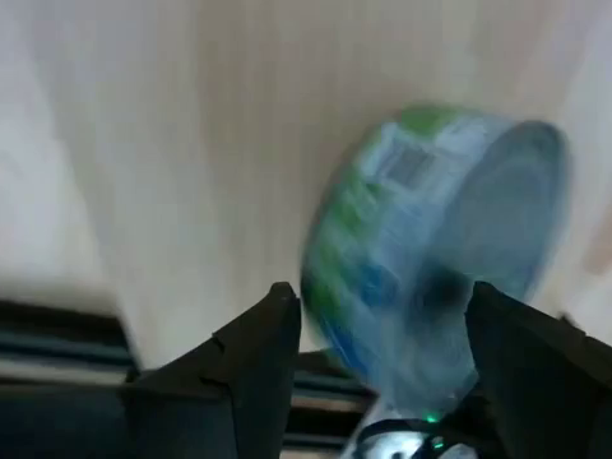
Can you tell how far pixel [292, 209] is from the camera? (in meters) 0.150 metres
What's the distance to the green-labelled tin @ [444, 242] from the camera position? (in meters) 0.101 metres
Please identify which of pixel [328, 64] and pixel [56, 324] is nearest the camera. Pixel [328, 64]
